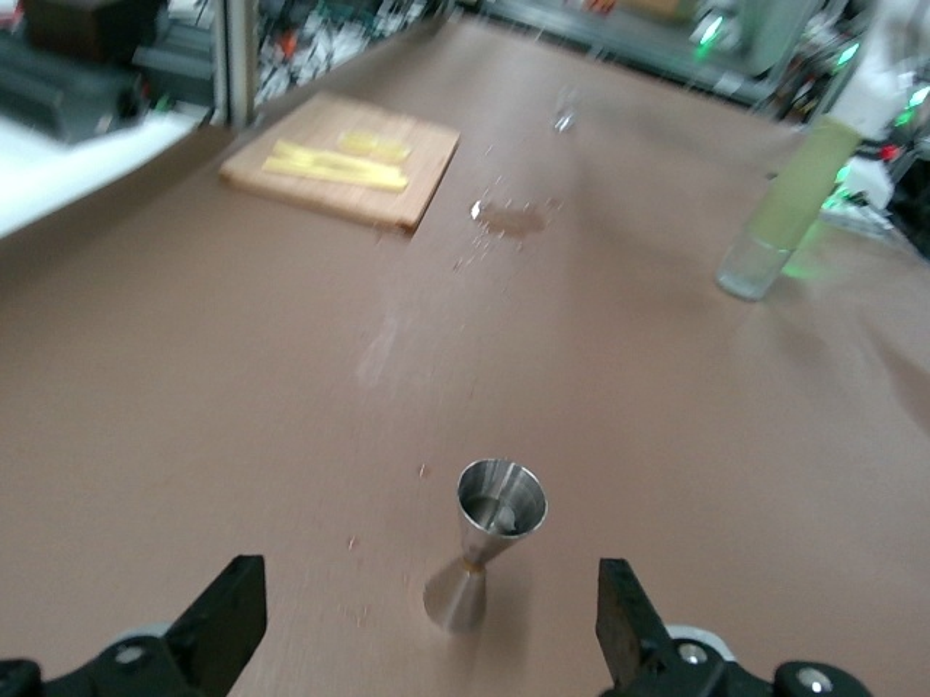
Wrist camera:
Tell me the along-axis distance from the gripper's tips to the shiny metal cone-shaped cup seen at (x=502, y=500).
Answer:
Approx. 5.8in.
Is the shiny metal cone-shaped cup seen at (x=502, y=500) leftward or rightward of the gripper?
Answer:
Right.
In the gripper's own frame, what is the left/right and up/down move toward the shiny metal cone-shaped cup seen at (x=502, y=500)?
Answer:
Right: 1.1in, down: 1.3in.
